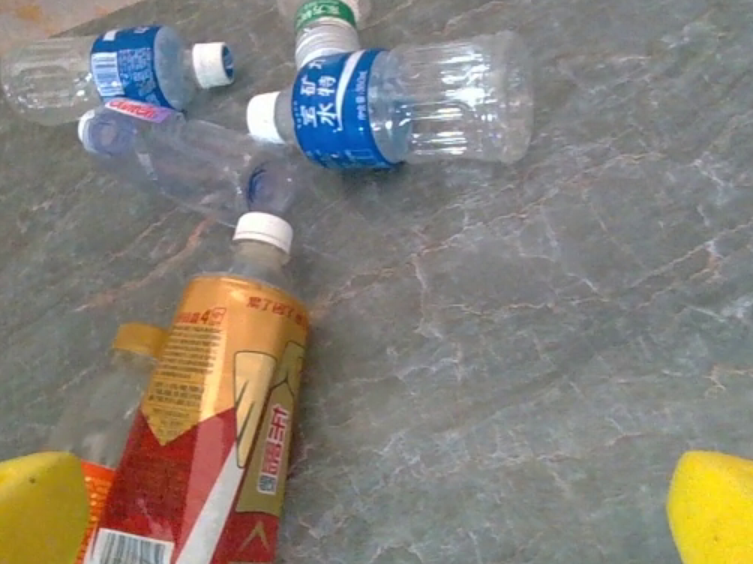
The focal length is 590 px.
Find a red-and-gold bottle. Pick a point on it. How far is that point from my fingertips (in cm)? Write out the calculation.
Where the fingertips would meet: pixel (377, 479), depth: about 9.3 cm
Red-and-gold bottle: pixel (210, 459), depth: about 24.0 cm
Ahead = object depth - fingertip depth = 24.0 - 9.3 = 14.7 cm
Right of the fingertips: about -6.8 cm
Down from the fingertips: about 4.7 cm
Total distance = sqrt(ahead^2 + right^2 + down^2) = sqrt(14.7^2 + (-6.8)^2 + 4.7^2) = 16.9 cm
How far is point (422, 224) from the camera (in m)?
0.322
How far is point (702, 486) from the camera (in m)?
0.085
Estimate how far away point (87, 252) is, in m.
0.416
